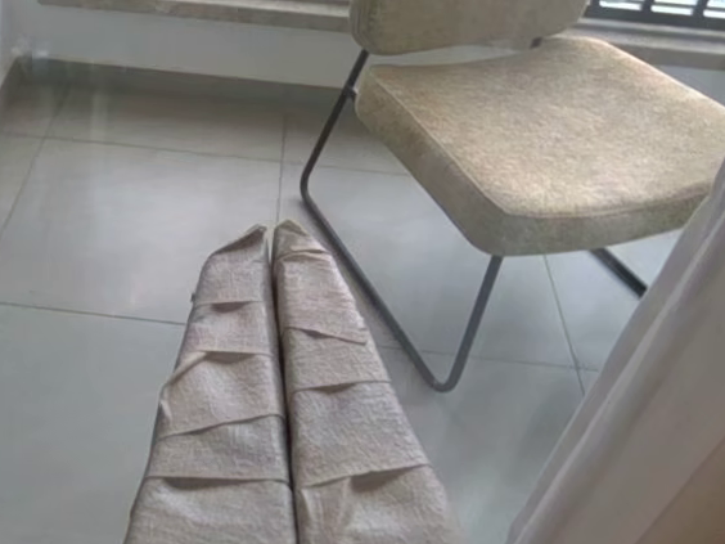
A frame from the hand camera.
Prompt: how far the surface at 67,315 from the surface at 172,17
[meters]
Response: 0.793 meters

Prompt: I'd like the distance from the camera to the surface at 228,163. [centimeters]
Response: 180.1 centimeters

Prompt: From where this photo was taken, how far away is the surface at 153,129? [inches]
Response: 72.3 inches

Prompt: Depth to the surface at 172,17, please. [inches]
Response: 73.3 inches

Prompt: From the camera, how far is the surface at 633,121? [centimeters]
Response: 150.1 centimeters

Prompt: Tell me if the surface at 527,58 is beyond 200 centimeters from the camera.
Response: no

